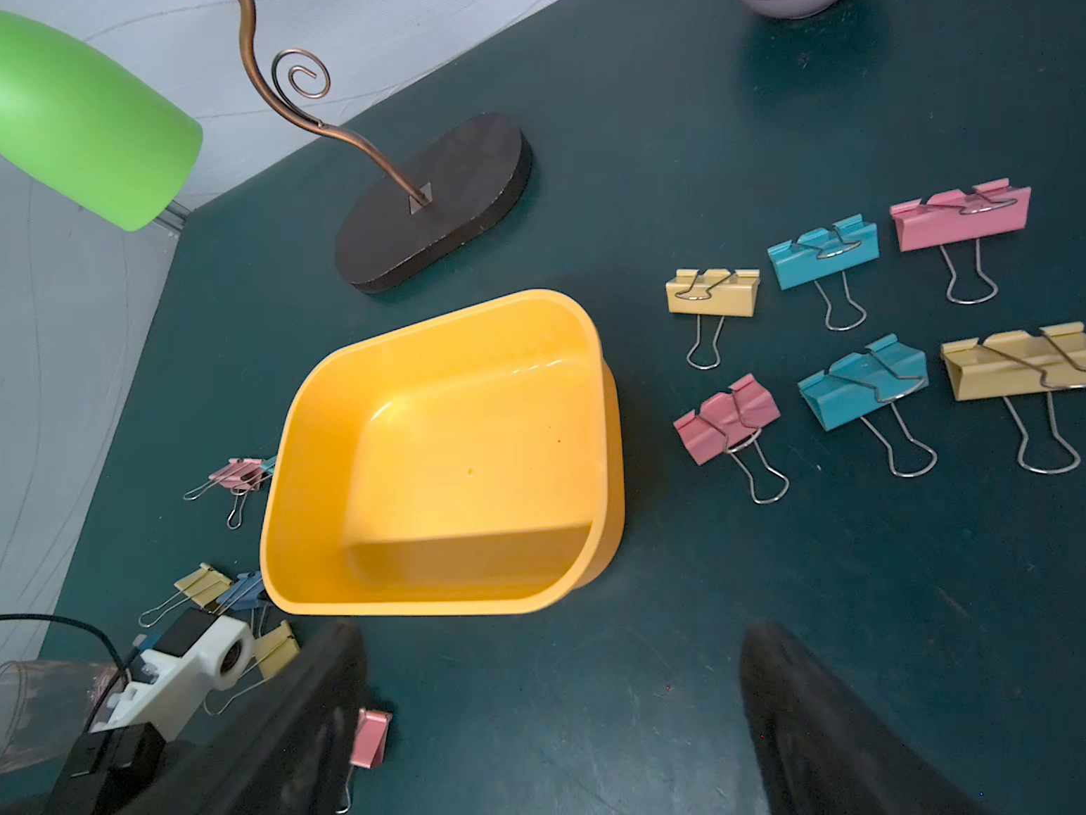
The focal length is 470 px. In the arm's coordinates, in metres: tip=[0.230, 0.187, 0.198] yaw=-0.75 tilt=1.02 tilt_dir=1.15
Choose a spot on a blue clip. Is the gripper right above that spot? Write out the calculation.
Blue clip: at (831, 250)
Going straight down, the gripper lands at: (715, 651)
Gap right in the picture ≈ 0.100 m
Gap up in the picture ≈ 0.197 m
Picture right, in the arm's axes = (cos(yaw), sin(yaw)) = (cos(-0.75), sin(-0.75)) = (0.732, -0.682)
Picture up, in the arm's axes = (-sin(yaw), cos(yaw)) = (0.682, 0.732)
Move = gap right · picture right + gap up · picture up = 0.100 · (0.732, -0.682) + 0.197 · (0.682, 0.732) = (0.208, 0.076) m
New position = tip + move = (0.230, 0.187) + (0.208, 0.076) = (0.438, 0.263) m
Distance to move = √(0.208² + 0.076²) = 0.221 m
Lined up (within 0.02 m)? 0.221 ≥ 0.02, so no
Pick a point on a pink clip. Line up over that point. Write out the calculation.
Pink clip: at (957, 215)
Going straight down, the gripper lands at: (715, 651)
Gap right in the picture ≈ 0.161 m
Gap up in the picture ≈ 0.197 m
Picture right, in the arm's axes = (cos(yaw), sin(yaw)) = (cos(-0.75), sin(-0.75)) = (0.732, -0.682)
Picture up, in the arm's axes = (-sin(yaw), cos(yaw)) = (0.682, 0.732)
Move = gap right · picture right + gap up · picture up = 0.161 · (0.732, -0.682) + 0.197 · (0.682, 0.732) = (0.252, 0.034) m
New position = tip + move = (0.230, 0.187) + (0.252, 0.034) = (0.482, 0.221) m
Distance to move = √(0.252² + 0.034²) = 0.254 m
Already lined up (within 0.02 m)? 0.254 ≥ 0.02, so no
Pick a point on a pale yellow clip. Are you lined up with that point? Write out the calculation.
Pale yellow clip: at (985, 367)
Going straight down, the gripper lands at: (715, 651)
Gap right in the picture ≈ 0.146 m
Gap up in the picture ≈ 0.114 m
Picture right, in the arm's axes = (cos(yaw), sin(yaw)) = (cos(-0.75), sin(-0.75)) = (0.732, -0.682)
Picture up, in the arm's axes = (-sin(yaw), cos(yaw)) = (0.682, 0.732)
Move = gap right · picture right + gap up · picture up = 0.146 · (0.732, -0.682) + 0.114 · (0.682, 0.732) = (0.185, -0.016) m
New position = tip + move = (0.230, 0.187) + (0.185, -0.016) = (0.415, 0.171) m
Distance to move = √(0.185² + (-0.016)²) = 0.186 m
Lined up (within 0.02 m)? 0.186 ≥ 0.02, so no
